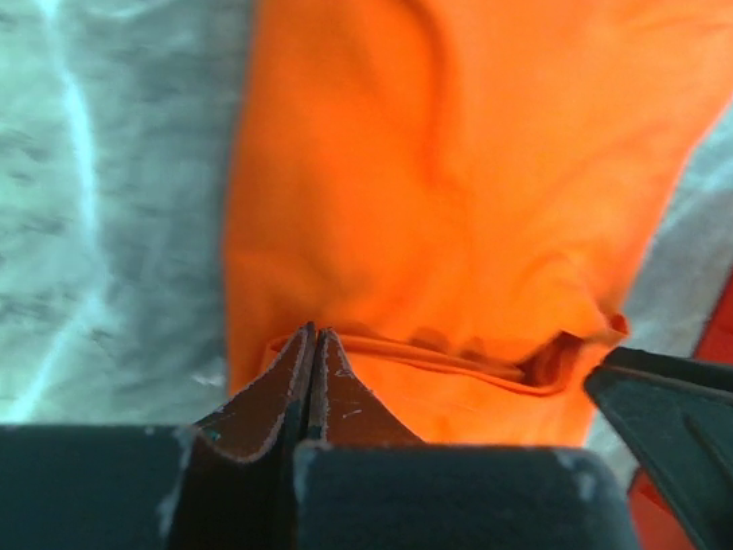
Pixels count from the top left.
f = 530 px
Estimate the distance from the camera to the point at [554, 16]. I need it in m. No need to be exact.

About 0.17 m from the camera.

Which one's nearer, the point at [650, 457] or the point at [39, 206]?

Pretty sure it's the point at [39, 206].

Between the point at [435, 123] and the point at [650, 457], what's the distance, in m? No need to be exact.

Roughly 0.15 m in a straight line.

